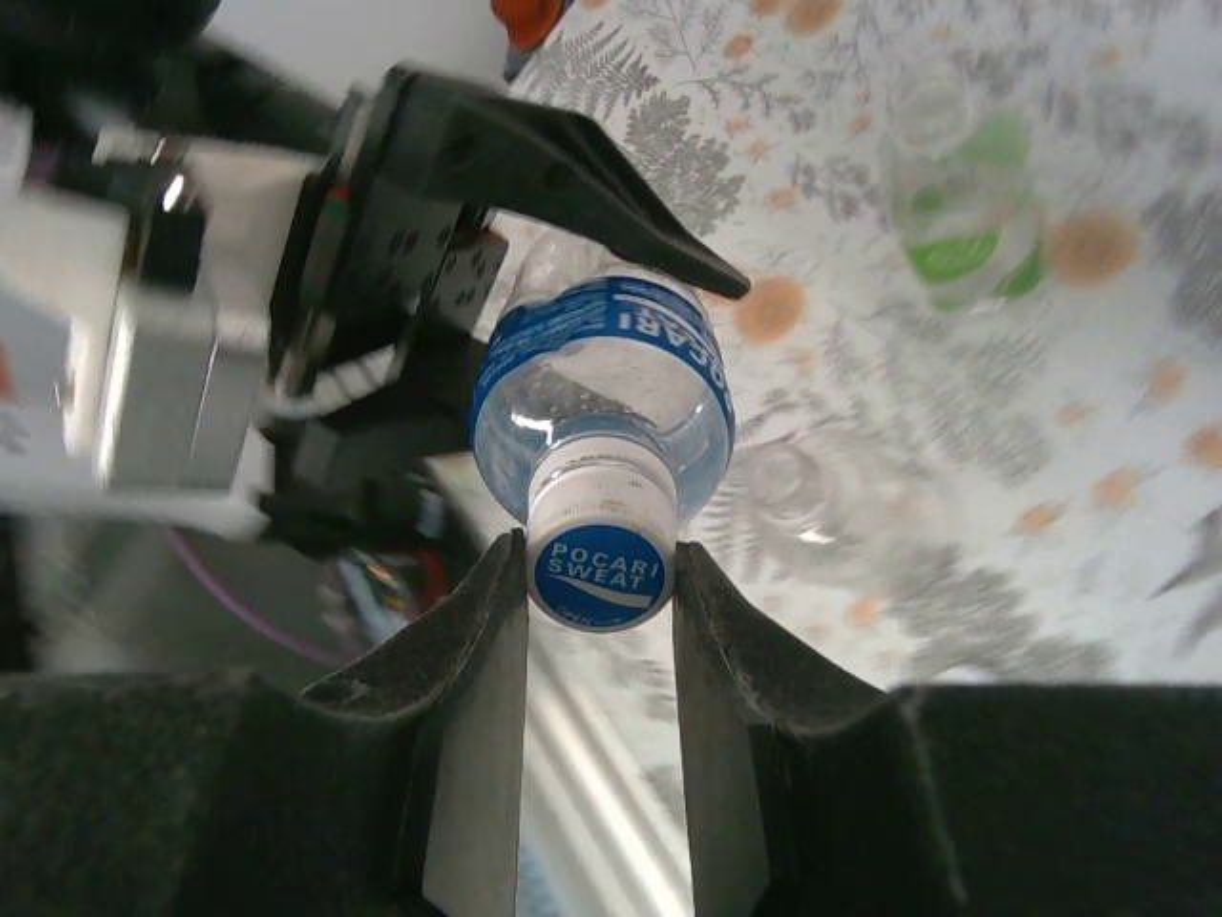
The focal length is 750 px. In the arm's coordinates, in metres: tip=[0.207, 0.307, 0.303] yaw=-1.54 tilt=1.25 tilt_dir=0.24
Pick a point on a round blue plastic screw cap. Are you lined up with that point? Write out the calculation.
Round blue plastic screw cap: pixel (598, 579)
Going straight down, the gripper lands at: (605, 552)
Error right in the picture ≈ 0.008 m
Error up in the picture ≈ -0.008 m
Picture right, in the arm's axes = (cos(yaw), sin(yaw)) = (cos(-1.54), sin(-1.54)) = (0.031, -1.000)
Picture up, in the arm's axes = (-sin(yaw), cos(yaw)) = (1.000, 0.031)
Move = error right × picture right + error up × picture up = 0.008 × (0.031, -1.000) + (-0.008) × (1.000, 0.031) = (-0.008, -0.008) m
Goal = tip + move = (0.207, 0.307) + (-0.008, -0.008) = (0.199, 0.299) m
Distance to move = √((-0.008)² + (-0.008)²) = 0.011 m
Lined up (within 0.02 m)? 0.011 < 0.02, so yes
